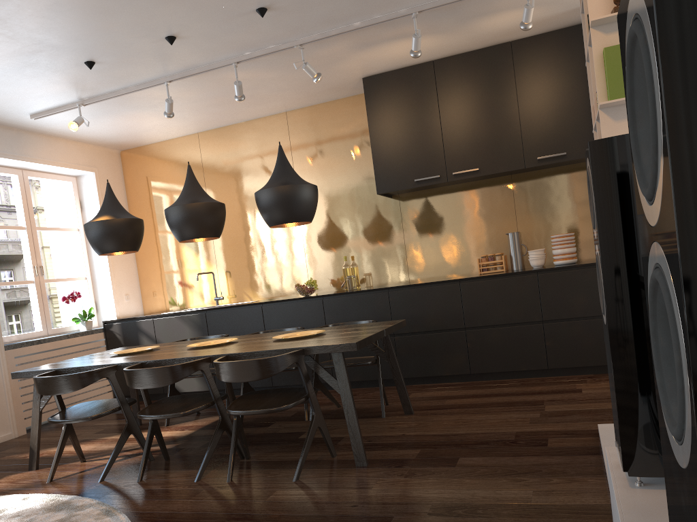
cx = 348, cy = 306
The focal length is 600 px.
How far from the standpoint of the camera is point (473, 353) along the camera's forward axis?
5.08 meters

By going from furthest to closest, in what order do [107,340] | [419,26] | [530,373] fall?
[107,340] > [530,373] > [419,26]

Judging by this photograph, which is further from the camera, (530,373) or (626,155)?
(530,373)

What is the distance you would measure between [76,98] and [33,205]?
57905mm

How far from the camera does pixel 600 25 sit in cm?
243

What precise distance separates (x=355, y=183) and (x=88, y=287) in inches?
124

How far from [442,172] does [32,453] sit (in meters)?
3.86

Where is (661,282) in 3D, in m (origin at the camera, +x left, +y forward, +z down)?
(-0.32, 0.62, -0.02)

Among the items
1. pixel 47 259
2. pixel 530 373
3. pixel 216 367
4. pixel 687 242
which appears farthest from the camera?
pixel 47 259

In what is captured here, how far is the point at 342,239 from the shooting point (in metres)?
6.13

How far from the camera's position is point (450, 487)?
280cm

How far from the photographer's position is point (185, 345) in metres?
4.44

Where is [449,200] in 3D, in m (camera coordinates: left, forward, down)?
(-0.96, 5.72, -1.00)

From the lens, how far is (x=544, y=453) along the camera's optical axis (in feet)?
10.2

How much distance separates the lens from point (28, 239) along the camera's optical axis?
5903 mm

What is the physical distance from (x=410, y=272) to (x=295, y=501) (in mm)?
3411

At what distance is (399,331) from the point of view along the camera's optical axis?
5281 mm

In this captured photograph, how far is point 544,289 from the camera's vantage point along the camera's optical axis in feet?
15.9

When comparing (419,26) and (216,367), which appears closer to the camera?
(216,367)

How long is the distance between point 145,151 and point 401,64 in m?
3.21

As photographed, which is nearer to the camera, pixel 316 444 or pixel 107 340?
pixel 316 444

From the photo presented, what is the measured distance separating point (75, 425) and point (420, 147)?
3995 millimetres

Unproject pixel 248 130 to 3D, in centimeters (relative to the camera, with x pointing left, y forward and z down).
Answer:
(105, 636, -186)
